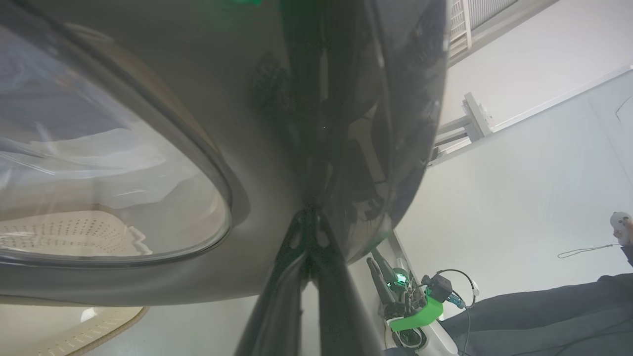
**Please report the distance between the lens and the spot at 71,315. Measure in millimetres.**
407 mm

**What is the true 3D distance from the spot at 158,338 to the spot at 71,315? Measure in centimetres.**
16.2 cm

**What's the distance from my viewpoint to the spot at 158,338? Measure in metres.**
0.479 m

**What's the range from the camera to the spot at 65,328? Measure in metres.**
0.395 m

